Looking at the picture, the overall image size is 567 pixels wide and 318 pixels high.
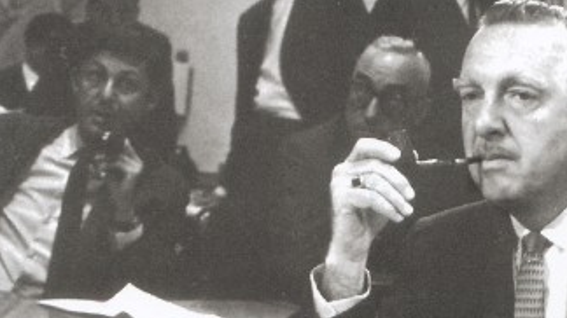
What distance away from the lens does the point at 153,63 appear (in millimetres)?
3573

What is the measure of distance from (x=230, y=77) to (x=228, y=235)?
427 millimetres

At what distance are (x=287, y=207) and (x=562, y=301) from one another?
5.24ft

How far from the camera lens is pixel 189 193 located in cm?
357

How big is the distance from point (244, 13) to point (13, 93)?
0.65m

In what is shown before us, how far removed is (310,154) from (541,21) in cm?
149

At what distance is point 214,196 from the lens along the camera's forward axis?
3616mm

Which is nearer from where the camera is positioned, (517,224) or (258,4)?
(517,224)

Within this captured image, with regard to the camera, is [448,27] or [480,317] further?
[448,27]

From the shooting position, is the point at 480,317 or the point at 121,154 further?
the point at 121,154

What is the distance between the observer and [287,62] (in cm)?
356

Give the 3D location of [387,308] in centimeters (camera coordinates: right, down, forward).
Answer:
(17, 24, 213)

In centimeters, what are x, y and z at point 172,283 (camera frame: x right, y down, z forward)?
(-29, 33, 349)

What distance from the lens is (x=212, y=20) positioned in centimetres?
362

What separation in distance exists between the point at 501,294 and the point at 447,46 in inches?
58.6

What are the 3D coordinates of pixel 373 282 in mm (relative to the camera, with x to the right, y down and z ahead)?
(144, 198, 2112)

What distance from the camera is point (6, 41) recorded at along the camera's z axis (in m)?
3.35

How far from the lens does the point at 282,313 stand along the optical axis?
3.12 m

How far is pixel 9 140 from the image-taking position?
342 cm

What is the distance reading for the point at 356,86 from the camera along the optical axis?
11.3 feet

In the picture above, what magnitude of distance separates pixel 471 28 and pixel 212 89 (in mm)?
724
